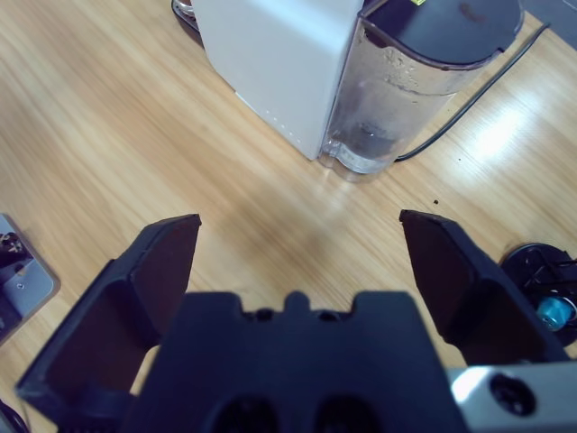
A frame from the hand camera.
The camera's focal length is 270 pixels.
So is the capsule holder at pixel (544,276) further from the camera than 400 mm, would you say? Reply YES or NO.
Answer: NO
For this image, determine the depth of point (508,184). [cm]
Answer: roughly 31.5 cm
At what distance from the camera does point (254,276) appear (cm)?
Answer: roughly 27.3 cm
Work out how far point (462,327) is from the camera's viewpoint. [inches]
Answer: roughly 3.3 in
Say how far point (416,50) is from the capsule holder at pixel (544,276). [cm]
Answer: roughly 28.3 cm
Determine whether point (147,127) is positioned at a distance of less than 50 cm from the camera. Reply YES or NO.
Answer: YES
